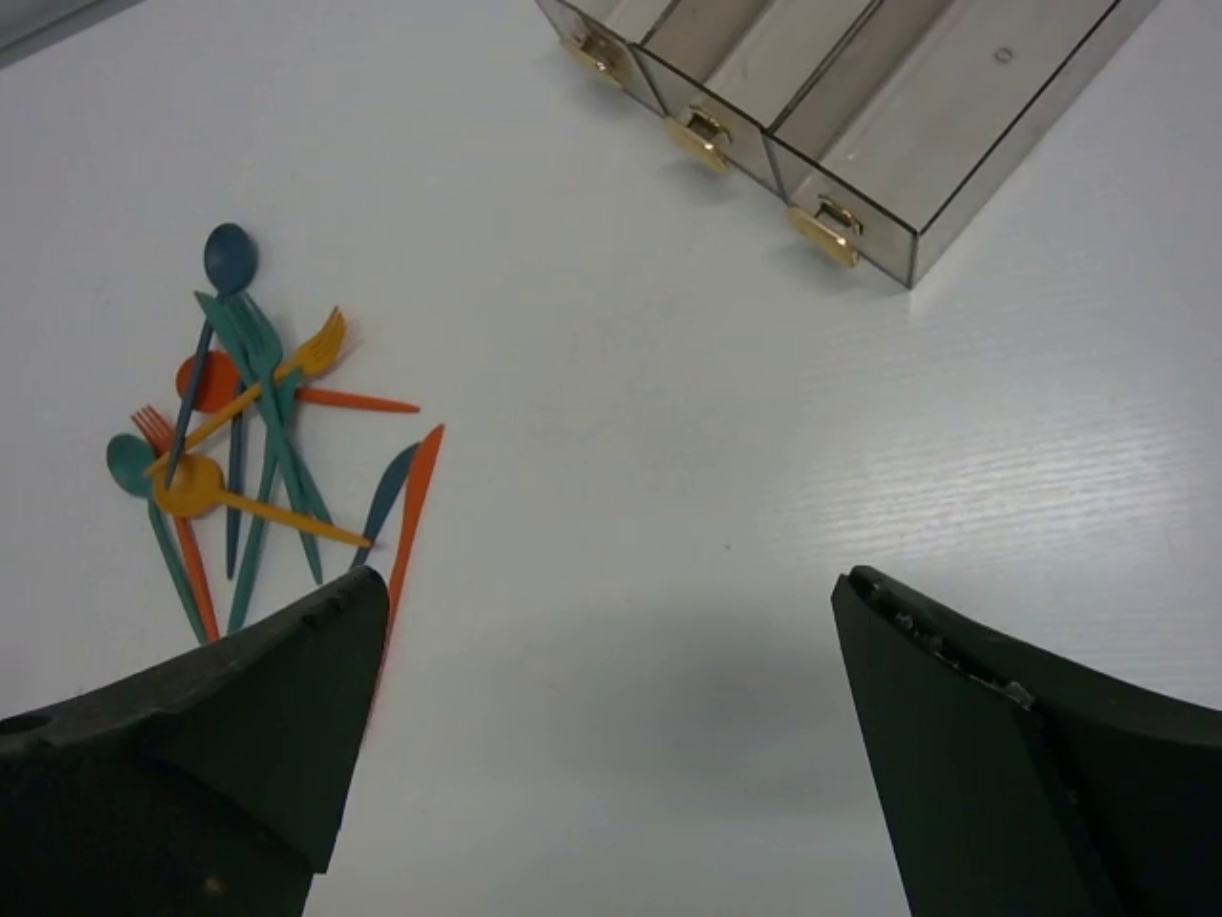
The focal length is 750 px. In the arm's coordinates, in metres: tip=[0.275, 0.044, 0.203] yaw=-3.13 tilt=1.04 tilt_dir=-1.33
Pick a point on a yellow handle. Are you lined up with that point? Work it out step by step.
Yellow handle: pixel (273, 514)
Going straight down, the gripper lands at: (781, 578)
Error right in the image: about -0.293 m
Error up in the image: about 0.040 m
Image right, in the arm's axes = (cos(yaw), sin(yaw)) = (cos(-3.13), sin(-3.13)) = (-1.000, -0.012)
Image up, in the arm's axes = (-sin(yaw), cos(yaw)) = (0.012, -1.000)
Move = error right * image right + error up * image up = -0.293 * (-1.000, -0.012) + 0.040 * (0.012, -1.000) = (0.293, -0.036) m
Target = tip + move = (0.275, 0.044) + (0.293, -0.036) = (0.568, 0.008) m
Distance to move = sqrt(0.293^2 + (-0.036)^2) = 0.295 m
Lined up (within 0.02 m)? 0.295 >= 0.02, so no
